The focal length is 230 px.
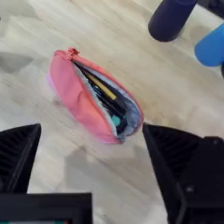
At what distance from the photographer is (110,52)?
530 mm

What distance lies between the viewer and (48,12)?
530mm

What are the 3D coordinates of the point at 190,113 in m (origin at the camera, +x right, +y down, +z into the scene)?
(0.172, 0.002, 0.524)

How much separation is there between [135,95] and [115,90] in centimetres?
9.2

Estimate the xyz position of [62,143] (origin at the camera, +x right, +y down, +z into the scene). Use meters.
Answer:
(-0.106, 0.067, 0.479)

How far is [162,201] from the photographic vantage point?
0.480 m

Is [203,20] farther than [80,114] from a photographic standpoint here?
Yes

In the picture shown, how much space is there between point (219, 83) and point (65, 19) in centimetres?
38.8

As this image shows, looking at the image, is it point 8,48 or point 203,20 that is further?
point 203,20

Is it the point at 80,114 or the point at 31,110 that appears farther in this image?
the point at 31,110

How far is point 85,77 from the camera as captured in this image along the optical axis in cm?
43.0

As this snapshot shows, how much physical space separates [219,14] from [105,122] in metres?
1.520

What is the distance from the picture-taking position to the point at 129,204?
472 mm

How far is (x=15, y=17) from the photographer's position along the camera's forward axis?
0.518 metres

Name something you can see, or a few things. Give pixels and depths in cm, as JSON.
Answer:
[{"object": "dark pen", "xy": [111, 104], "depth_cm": 47.3}, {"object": "bag", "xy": [86, 102], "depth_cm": 43.2}, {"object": "yellow-tan pen", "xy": [100, 86], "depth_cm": 46.2}]

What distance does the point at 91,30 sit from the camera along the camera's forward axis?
53.5 centimetres

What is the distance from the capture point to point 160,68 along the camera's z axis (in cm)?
53.7
